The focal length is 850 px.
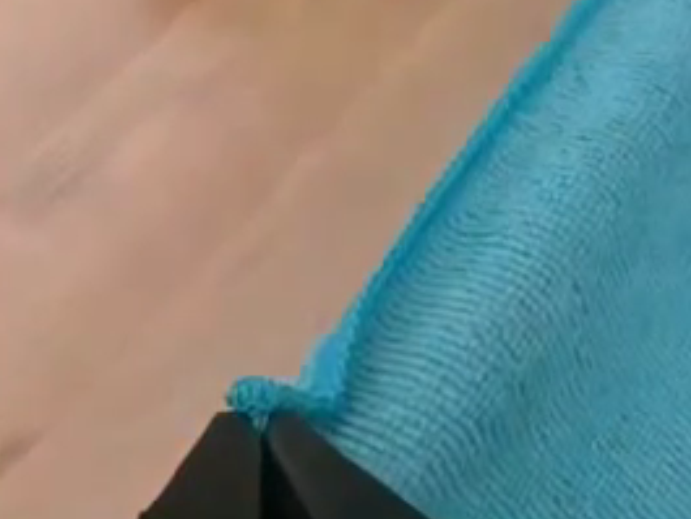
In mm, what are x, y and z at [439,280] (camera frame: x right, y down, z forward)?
(18, 4, 175)

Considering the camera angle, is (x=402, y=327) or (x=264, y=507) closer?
(x=264, y=507)

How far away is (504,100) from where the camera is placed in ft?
0.697

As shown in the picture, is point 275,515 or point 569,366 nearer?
point 275,515

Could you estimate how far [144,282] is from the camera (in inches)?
9.10

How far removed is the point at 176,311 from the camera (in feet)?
0.725

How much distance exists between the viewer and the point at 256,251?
0.232 meters

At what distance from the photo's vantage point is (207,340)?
213mm

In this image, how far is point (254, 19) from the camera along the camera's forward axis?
0.314 metres

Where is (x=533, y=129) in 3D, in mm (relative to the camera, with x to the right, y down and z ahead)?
(41, -29, 206)

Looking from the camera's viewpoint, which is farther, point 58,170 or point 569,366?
point 58,170

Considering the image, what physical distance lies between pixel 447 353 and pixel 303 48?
16.3cm

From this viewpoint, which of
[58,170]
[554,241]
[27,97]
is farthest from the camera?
[27,97]

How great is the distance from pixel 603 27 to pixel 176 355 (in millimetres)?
135

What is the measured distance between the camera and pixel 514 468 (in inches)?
6.08

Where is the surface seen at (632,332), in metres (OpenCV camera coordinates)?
(0.054, 0.014, 0.175)

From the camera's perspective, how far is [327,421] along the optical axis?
15.1 cm

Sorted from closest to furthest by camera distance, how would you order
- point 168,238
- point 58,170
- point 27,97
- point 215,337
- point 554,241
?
1. point 554,241
2. point 215,337
3. point 168,238
4. point 58,170
5. point 27,97

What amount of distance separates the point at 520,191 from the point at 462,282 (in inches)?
1.13

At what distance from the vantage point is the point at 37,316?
0.750 ft

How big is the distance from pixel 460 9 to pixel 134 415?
173 mm

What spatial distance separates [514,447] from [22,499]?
11.3 centimetres
